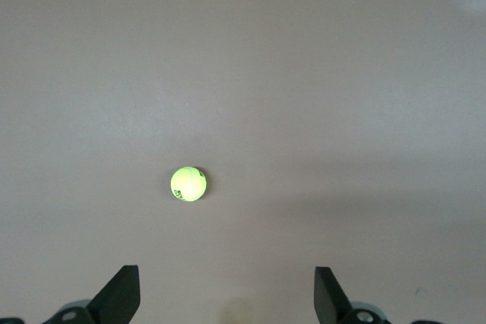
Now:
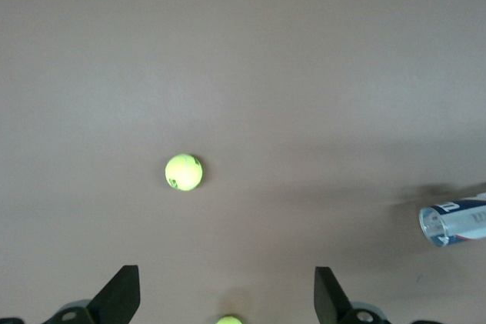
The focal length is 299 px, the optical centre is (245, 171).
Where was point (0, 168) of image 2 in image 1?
[10, 177]
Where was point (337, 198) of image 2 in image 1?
[337, 211]
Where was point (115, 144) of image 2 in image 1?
[123, 155]
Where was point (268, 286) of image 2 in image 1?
[269, 298]
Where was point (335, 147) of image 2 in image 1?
[336, 161]
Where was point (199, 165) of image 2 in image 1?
[203, 177]
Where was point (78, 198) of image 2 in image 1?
[85, 208]
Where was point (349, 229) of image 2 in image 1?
[349, 242]
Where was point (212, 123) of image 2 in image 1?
[217, 137]
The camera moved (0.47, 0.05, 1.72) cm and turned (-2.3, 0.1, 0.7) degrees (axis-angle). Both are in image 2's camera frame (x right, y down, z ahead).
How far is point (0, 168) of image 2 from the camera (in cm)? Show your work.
Same point in image 1: (10, 177)
Lens distortion: small
Corrected for the turn = (10, 177) rotated by (2.3, -0.1, -0.7) degrees = (9, 168)
Disparity in x = 9 − 0 = 9 px, too small to triangulate
Estimated depth ≈ 59.6 cm
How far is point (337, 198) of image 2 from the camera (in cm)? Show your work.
Same point in image 1: (337, 211)
Lens distortion: small
Corrected for the turn = (337, 211) rotated by (2.3, -0.1, -0.7) degrees = (336, 198)
Disparity in x = 336 − 337 = -1 px, too small to triangulate
Estimated depth ≈ 60.7 cm
